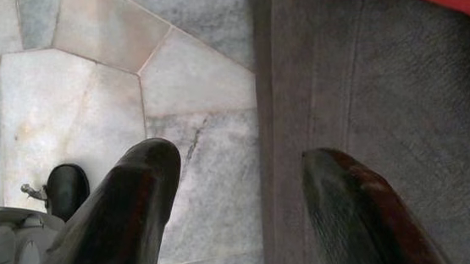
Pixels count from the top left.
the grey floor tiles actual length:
0.21 m
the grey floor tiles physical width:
0.15 m
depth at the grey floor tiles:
0.67 m
